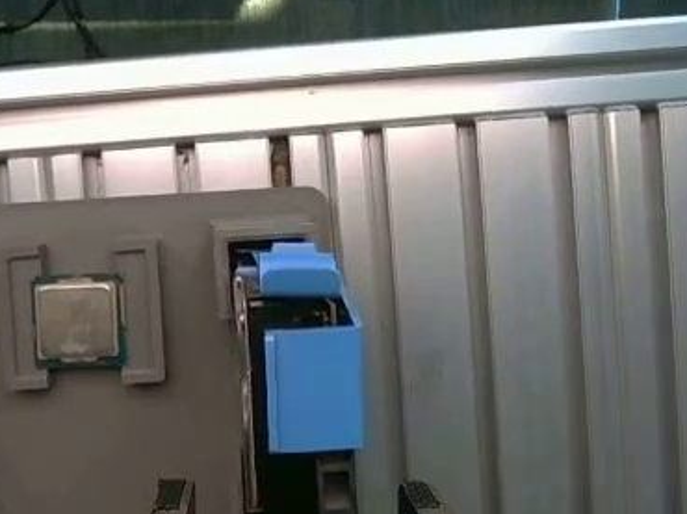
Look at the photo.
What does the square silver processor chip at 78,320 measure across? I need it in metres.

Best guess: 0.034 metres.

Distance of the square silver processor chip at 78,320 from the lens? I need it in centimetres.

About 29.3 centimetres.

